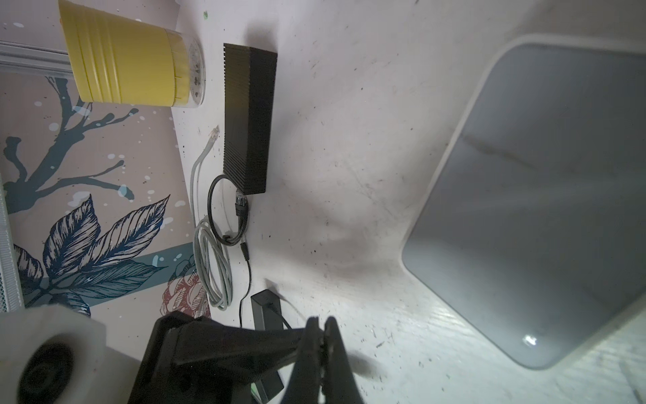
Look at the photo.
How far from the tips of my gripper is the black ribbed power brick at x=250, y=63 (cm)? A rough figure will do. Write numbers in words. twenty-one centimetres
